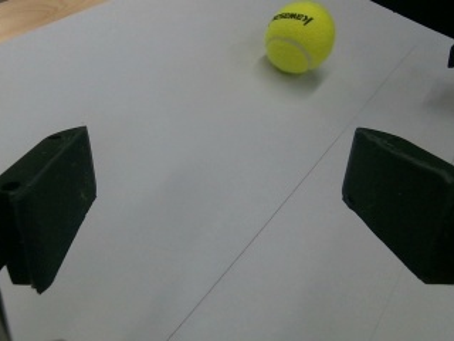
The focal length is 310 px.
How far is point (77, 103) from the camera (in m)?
0.264
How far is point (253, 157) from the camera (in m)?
0.255
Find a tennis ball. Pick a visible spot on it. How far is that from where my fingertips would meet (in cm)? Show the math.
Where the fingertips would meet: at (213, 157), depth ≈ 10.8 cm
Tennis ball: at (301, 30), depth ≈ 27.7 cm
Ahead = object depth − fingertip depth = 27.7 − 10.8 = 16.9 cm
Right of the fingertips ≈ 8.7 cm
Down from the fingertips ≈ -12.2 cm
Distance = √(ahead² + right² + down²) = √(16.9² + 8.7² + (-12.2)²) = 22.6 cm
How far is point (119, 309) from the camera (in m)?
0.177
